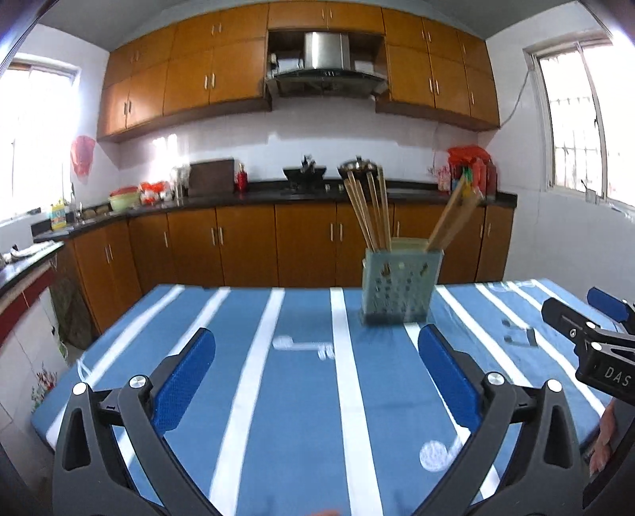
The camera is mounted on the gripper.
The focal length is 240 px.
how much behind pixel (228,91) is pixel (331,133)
49 cm
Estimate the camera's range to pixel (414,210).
152 cm
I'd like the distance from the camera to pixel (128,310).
137 cm
